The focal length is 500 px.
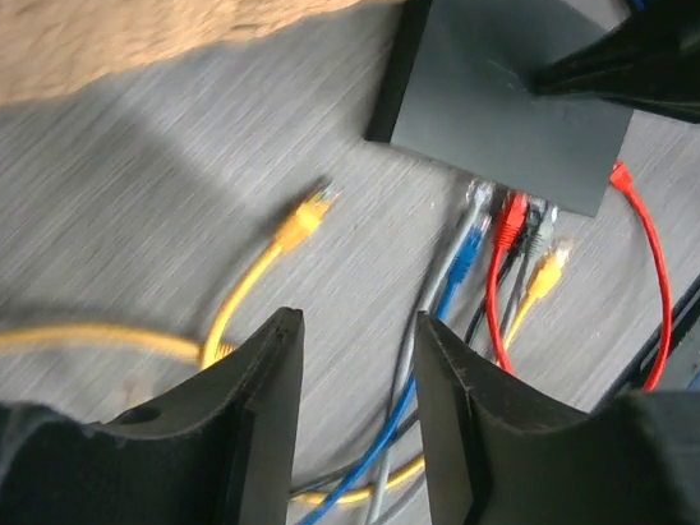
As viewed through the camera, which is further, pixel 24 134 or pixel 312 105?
pixel 312 105

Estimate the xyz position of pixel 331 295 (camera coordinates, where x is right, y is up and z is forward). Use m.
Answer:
(-0.010, -0.018, 0.272)

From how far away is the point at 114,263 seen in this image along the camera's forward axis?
221 mm

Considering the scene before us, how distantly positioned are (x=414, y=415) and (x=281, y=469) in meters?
0.223

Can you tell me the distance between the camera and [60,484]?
1.44 inches

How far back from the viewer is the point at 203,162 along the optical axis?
22.7 cm

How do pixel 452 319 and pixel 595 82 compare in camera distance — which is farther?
pixel 452 319

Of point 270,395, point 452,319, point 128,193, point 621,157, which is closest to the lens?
point 270,395

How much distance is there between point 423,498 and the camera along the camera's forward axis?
1.131 feet

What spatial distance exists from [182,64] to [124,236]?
7.8cm

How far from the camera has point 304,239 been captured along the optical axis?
0.843ft

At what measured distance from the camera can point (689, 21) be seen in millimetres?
167

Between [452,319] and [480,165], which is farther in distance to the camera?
[452,319]

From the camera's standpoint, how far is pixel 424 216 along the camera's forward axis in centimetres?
28.5

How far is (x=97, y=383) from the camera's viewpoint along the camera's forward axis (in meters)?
0.232

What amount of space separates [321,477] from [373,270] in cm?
12.9

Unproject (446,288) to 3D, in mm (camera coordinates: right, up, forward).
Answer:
(58, -15, 298)

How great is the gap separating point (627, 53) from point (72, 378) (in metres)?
0.278

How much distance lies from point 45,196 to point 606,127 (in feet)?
0.966

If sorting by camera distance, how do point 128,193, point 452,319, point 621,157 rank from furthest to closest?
point 621,157 > point 452,319 > point 128,193

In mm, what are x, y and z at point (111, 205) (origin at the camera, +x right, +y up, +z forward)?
(-101, 24, 215)

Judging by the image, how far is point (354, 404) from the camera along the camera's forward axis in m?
0.298

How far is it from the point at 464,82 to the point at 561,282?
175 mm
